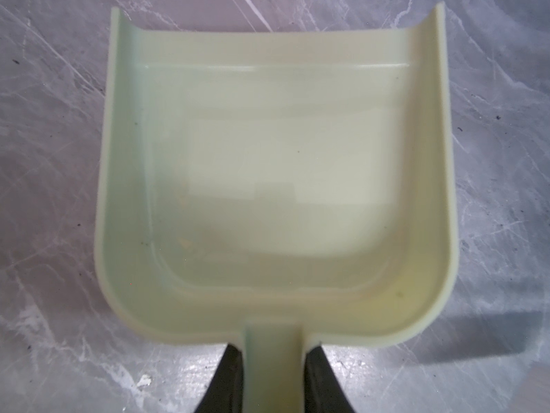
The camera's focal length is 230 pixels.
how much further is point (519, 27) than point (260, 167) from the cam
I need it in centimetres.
9.4 cm
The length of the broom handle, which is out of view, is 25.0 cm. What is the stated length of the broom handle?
25.0 cm
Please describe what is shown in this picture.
The picture shows an empty, pale green dustpan viewed from above against a grey, marble-patterned surface, with its handle between dark gripper fingers at the bottom edge.
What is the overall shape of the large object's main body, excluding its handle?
Roughly square with rounded lower corners
